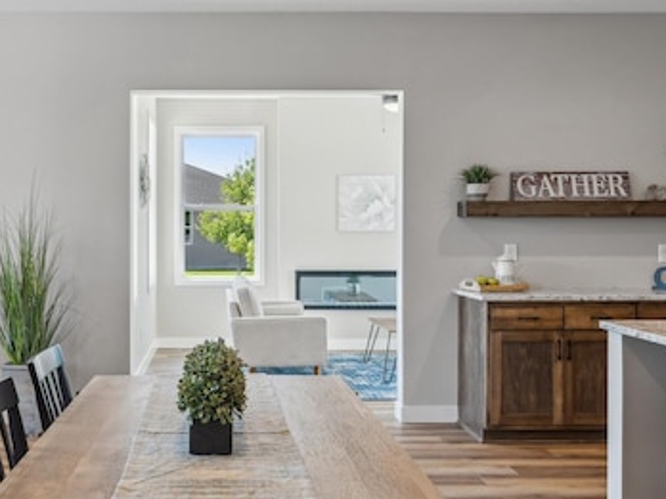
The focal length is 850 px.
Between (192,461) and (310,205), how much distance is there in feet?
24.5

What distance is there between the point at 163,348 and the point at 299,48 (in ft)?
14.1

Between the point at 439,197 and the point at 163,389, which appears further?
the point at 439,197

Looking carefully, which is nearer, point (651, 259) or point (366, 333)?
point (651, 259)

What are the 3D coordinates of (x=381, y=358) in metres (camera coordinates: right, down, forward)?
(0.46, 1.07, 8.47)

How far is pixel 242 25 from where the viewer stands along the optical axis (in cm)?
543

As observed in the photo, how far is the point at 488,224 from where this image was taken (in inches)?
223

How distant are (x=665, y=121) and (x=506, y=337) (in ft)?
6.21

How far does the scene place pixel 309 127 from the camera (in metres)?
9.27

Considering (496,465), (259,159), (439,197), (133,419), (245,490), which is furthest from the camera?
(259,159)

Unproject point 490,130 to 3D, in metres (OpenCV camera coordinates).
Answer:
(1.01, -0.77, 5.68)

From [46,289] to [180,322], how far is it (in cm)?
385

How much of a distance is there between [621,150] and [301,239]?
4.14 meters

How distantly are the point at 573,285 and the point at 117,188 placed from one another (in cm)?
304

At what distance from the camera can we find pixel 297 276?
9243 millimetres

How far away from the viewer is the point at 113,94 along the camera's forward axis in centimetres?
534

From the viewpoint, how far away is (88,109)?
17.5ft

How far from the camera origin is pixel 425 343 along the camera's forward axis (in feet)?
18.5

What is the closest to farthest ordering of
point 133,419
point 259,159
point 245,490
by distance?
point 245,490 < point 133,419 < point 259,159

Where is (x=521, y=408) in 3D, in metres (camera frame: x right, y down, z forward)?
(1.09, 0.93, 5.18)

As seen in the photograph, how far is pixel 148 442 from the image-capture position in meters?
2.02

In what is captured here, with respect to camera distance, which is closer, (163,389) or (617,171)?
(163,389)

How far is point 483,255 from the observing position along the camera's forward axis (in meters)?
5.69
